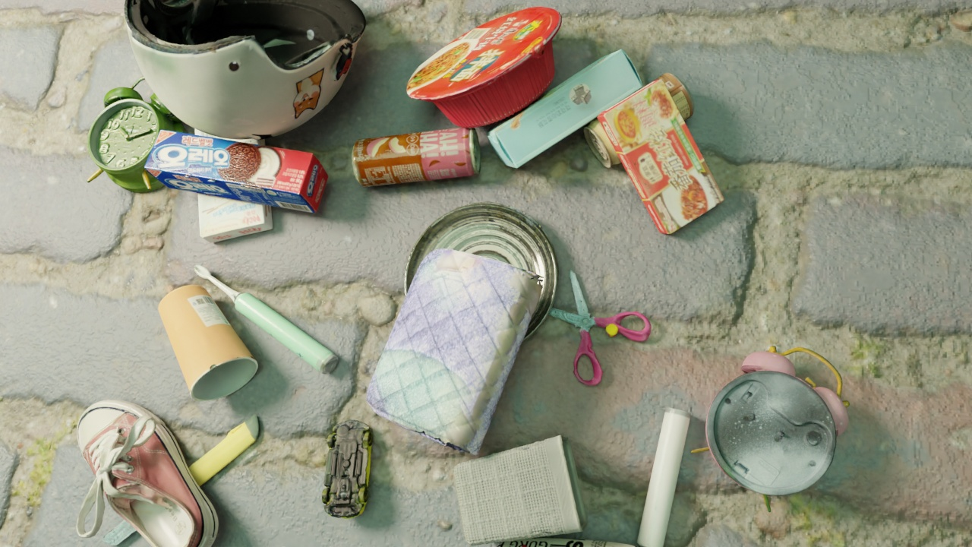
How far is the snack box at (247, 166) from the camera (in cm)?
83.6
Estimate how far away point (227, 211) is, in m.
0.871
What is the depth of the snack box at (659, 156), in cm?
76.2
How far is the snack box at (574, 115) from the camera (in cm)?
80.0
